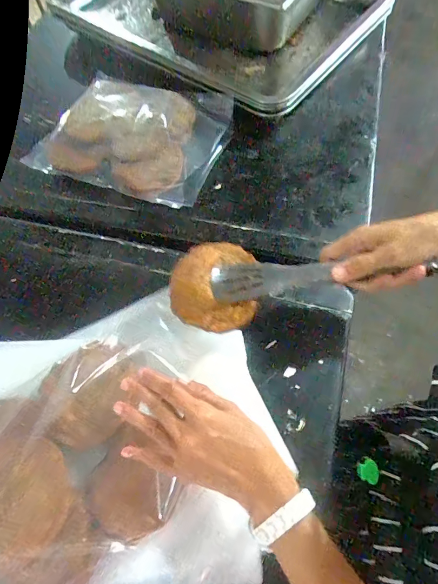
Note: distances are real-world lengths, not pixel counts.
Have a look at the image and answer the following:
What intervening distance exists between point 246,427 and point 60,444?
0.659 ft

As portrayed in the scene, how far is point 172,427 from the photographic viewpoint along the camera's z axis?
0.311 m

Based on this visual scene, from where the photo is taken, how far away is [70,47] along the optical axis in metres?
0.688

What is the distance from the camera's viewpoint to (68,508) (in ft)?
1.118

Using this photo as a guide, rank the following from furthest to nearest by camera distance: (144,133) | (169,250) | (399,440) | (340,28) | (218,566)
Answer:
(340,28), (144,133), (169,250), (399,440), (218,566)

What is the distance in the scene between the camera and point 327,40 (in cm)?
69.0

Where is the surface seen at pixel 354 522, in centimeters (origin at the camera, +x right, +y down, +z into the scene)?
(13.6, 23.0, 35.9)

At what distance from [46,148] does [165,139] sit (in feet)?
0.649

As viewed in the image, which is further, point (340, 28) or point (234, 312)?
point (340, 28)

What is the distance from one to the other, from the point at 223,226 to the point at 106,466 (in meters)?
0.339

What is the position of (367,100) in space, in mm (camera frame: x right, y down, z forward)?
(264, -341, 638)

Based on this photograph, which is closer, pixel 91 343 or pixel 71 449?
pixel 71 449

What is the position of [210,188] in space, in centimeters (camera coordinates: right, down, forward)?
(-1.3, -15.7, 54.6)

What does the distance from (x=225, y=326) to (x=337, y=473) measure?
0.203m

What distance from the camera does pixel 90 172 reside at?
554 millimetres

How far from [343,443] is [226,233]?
0.312m

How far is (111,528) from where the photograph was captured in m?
0.338

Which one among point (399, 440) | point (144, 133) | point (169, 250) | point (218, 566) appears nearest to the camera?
point (218, 566)

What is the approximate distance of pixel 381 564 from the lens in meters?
0.334

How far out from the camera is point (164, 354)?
0.421m

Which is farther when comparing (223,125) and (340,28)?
(340,28)

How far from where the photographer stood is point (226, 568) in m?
0.343

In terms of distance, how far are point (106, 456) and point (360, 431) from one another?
10.91 inches
